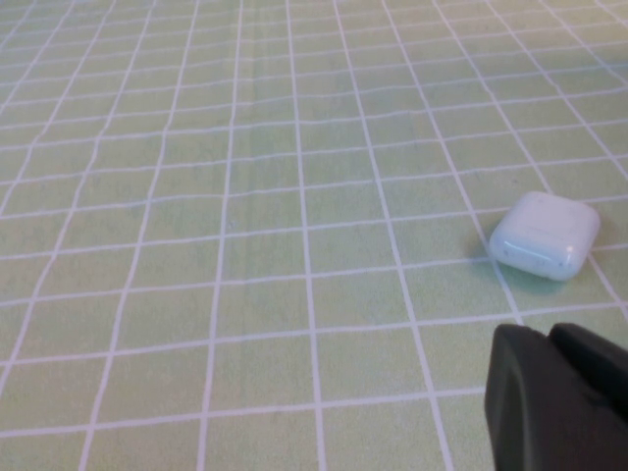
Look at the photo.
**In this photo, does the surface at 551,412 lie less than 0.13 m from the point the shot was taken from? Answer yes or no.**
Yes

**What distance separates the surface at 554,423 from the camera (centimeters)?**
About 7.4 cm

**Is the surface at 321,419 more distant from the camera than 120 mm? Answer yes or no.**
Yes

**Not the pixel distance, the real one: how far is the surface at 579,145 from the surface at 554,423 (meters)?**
About 0.342 m

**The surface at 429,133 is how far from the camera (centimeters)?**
About 40.3 cm

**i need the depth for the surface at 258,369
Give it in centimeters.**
About 27.2 cm

